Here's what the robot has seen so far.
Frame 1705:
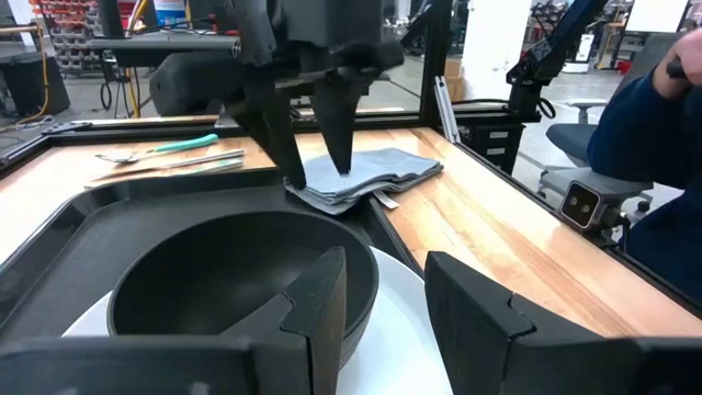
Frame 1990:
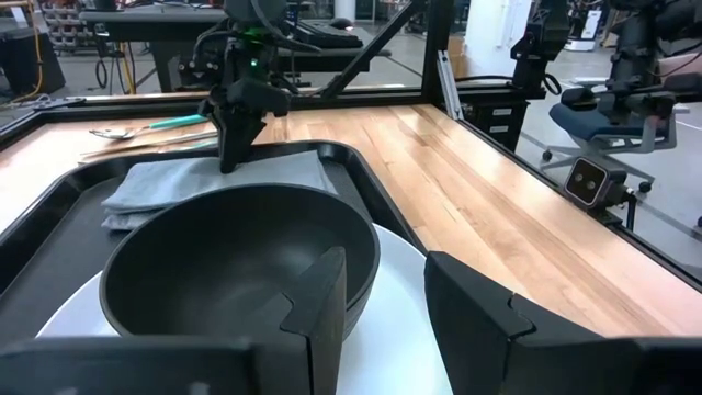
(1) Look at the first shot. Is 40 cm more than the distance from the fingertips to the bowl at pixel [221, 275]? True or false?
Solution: True.
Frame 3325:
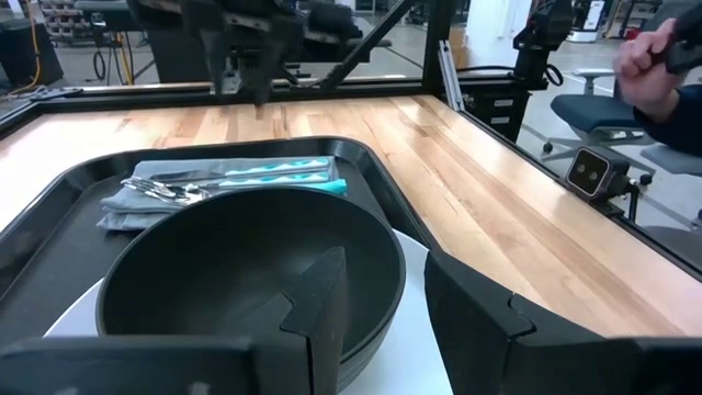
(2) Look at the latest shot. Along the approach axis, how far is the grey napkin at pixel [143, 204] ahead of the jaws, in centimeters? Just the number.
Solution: 22.5
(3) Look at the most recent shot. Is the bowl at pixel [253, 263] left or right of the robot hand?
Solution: left
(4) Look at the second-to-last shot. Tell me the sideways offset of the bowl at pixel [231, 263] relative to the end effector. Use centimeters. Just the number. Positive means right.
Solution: -10.6
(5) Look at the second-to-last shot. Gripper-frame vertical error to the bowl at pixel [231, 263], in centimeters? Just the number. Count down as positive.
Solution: 8.5
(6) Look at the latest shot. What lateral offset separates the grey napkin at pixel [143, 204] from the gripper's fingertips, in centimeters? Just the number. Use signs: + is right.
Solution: -21.7
